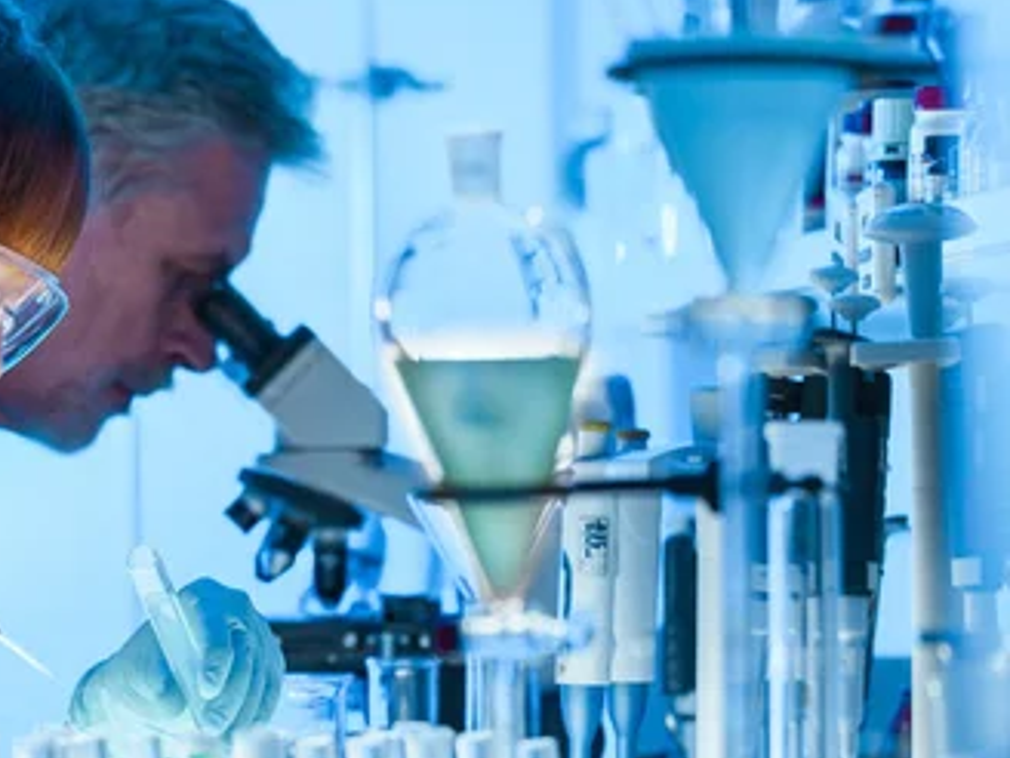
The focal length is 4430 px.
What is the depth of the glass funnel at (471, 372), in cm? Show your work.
Edge pixels: (471, 133), (550, 614)
Physical span ≈ 18.4 cm
Apparent span = √((550 − 471)² + (614 − 133)²) = 487 px
Distance from the camera = focal length × physical span / apparent span = 4430 × 18.4 / 487 = 167.4 cm
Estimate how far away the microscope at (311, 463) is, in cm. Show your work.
Edge pixels: (201, 305), (351, 566)
Physical span ≈ 21.5 cm
Apparent span = √((351 − 201)² + (566 − 305)²) = 301 px
Distance from the camera = focal length × physical span / apparent span = 4430 × 21.5 / 301 = 316.4 cm
